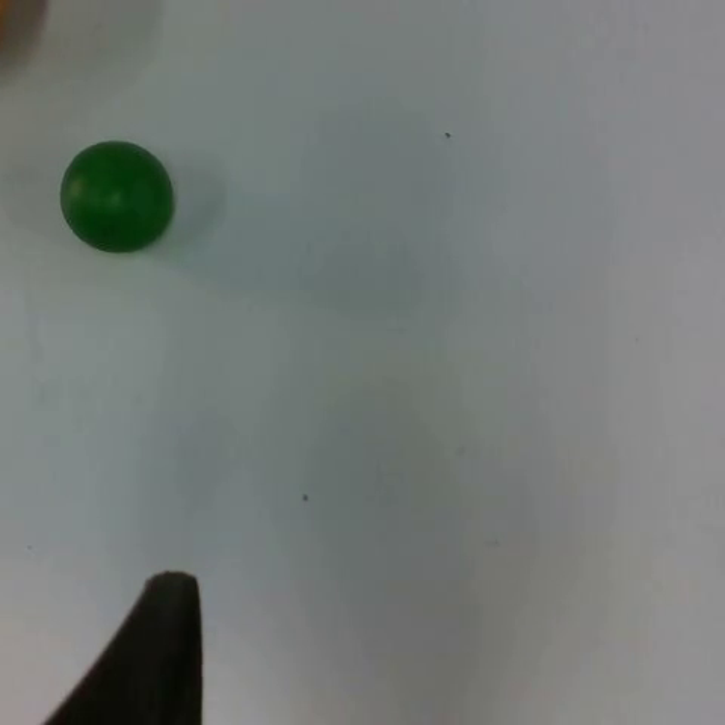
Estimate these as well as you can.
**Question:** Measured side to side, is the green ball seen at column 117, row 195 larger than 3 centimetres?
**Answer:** Yes.

